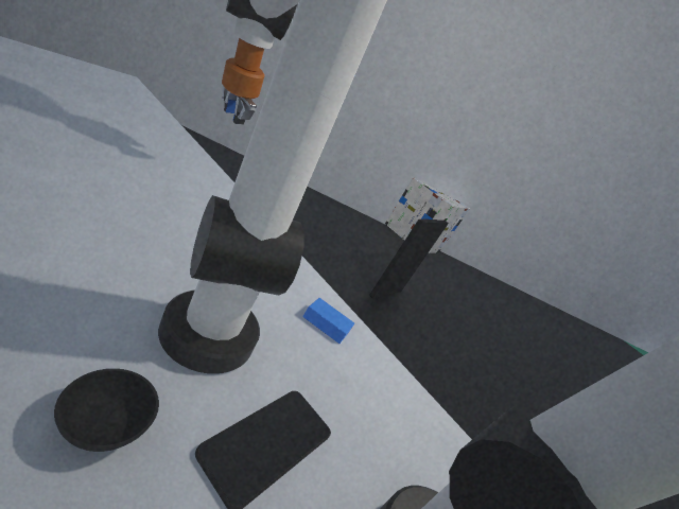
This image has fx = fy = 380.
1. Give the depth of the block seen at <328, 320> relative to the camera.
About 24.6 inches.
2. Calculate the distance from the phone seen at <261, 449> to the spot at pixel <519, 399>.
About 79.1 inches.
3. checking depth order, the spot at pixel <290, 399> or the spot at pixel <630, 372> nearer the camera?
The spot at pixel <630, 372>.
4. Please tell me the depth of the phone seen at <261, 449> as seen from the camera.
About 16.0 inches.
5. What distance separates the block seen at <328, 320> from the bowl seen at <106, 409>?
About 13.1 inches.
